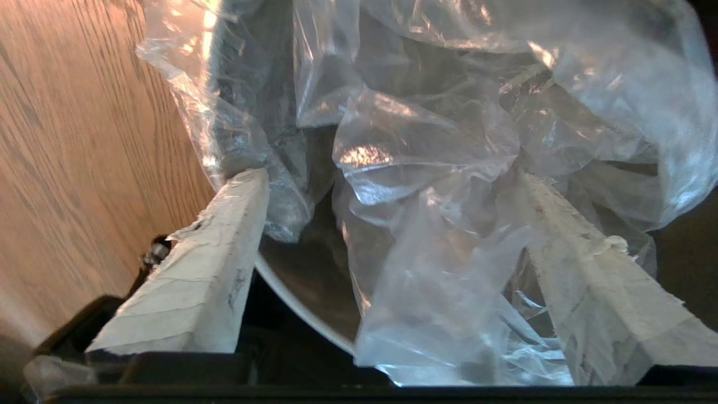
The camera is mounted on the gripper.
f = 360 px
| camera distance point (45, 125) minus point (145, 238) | -9.8 centimetres |
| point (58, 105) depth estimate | 50.3 centimetres |
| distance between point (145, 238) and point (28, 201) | 22.5 centimetres |
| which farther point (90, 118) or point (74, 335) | point (90, 118) |
